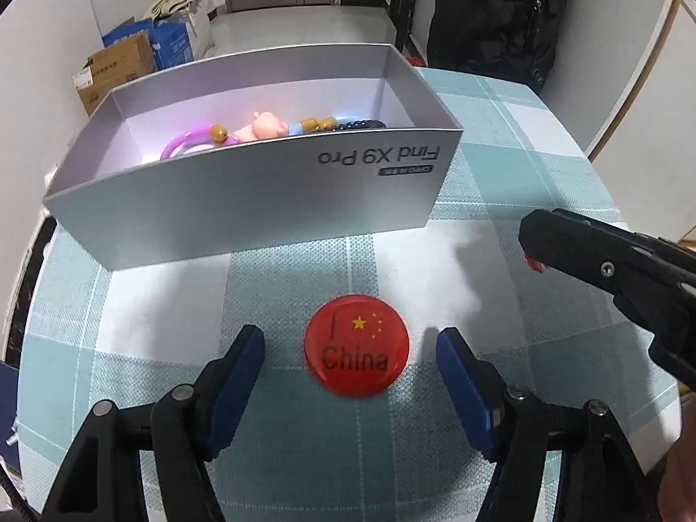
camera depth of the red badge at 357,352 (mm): 113
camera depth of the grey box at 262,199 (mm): 113
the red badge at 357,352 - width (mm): 42
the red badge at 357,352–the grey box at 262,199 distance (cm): 7.0
